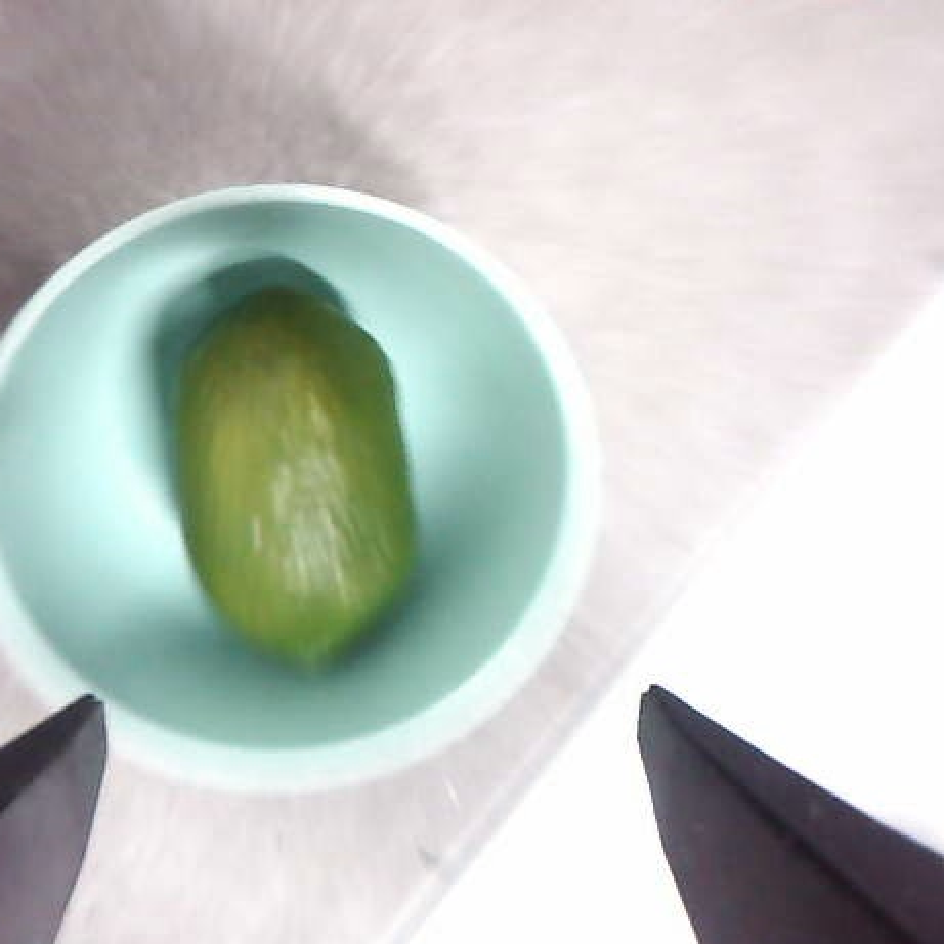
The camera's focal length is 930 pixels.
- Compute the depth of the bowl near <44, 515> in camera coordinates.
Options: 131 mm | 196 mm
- 196 mm
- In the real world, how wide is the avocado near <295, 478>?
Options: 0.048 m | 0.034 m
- 0.048 m
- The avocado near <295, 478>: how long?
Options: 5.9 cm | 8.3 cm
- 8.3 cm
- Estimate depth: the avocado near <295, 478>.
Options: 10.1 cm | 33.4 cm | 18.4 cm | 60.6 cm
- 18.4 cm
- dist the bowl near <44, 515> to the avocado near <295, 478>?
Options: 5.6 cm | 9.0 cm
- 5.6 cm
